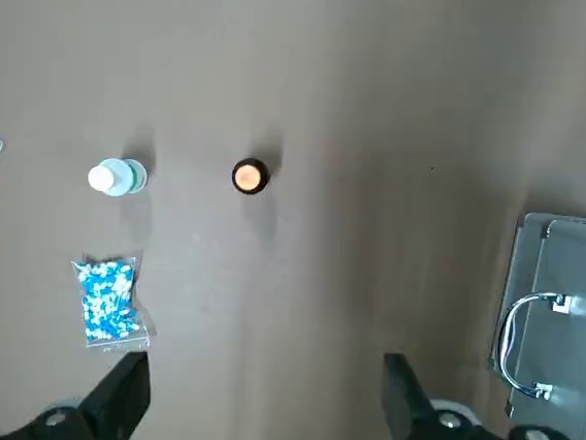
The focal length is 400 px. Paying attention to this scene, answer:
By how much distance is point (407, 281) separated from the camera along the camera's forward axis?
587 mm

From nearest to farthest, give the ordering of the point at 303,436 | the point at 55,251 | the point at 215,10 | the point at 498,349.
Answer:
the point at 498,349 < the point at 215,10 < the point at 55,251 < the point at 303,436

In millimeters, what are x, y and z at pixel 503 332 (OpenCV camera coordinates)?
(230, 122, 433)

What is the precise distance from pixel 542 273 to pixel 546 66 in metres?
0.294

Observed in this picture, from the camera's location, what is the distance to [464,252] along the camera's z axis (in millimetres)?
585

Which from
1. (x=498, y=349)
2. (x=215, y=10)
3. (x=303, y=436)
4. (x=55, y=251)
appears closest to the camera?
(x=498, y=349)

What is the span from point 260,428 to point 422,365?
268mm

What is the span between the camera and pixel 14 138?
0.541 m

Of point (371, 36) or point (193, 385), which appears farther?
point (193, 385)

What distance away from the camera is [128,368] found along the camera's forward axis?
0.124 metres

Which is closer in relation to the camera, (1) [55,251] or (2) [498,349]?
(2) [498,349]

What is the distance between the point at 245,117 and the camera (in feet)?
1.799

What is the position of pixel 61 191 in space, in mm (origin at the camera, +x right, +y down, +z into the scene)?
(-323, -39, 553)

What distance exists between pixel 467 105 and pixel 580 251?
0.818ft

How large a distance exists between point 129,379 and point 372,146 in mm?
490

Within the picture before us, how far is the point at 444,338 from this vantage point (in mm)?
602

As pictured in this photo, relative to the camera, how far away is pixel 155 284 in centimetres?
57.5

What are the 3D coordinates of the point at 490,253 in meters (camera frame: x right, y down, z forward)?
(0.290, 0.049, 0.586)

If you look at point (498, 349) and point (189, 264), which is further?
point (189, 264)

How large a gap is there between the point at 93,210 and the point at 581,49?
0.709 m

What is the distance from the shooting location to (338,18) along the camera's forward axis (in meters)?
0.535

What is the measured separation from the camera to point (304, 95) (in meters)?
0.547

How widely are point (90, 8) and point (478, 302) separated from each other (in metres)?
0.677
